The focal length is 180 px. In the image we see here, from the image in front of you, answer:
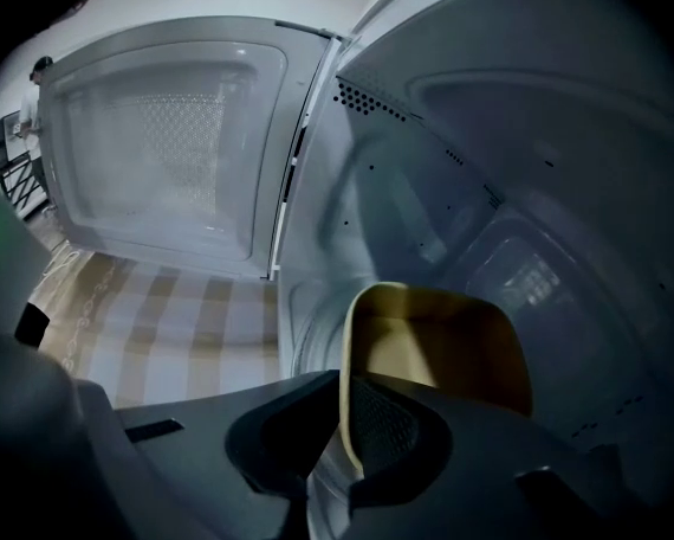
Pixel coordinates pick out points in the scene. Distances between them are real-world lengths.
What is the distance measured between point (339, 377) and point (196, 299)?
0.176m

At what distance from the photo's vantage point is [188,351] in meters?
0.138

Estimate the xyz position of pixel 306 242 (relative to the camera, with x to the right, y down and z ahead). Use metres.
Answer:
(-0.032, -0.029, 0.186)

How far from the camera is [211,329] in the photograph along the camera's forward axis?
16.0 cm

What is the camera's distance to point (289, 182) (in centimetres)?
14.0

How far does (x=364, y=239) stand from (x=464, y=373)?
16.6 cm

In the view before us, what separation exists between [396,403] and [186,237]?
0.229 metres

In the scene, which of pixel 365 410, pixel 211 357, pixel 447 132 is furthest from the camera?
pixel 211 357

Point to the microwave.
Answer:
(542, 156)

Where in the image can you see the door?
(164, 145)

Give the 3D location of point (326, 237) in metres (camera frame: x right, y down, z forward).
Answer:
(-0.011, -0.034, 0.186)

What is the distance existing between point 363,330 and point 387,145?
0.151 metres

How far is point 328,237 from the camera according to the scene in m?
0.187

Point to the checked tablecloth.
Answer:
[176, 315]

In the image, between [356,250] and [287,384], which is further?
[356,250]

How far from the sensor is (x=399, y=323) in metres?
0.141

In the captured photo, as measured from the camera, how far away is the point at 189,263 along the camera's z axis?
0.180m

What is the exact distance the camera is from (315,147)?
12.1 centimetres

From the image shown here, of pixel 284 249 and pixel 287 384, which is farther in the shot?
pixel 284 249

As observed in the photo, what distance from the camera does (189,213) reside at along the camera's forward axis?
0.471ft

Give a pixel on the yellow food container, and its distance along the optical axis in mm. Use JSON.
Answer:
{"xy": [441, 351], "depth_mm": 130}
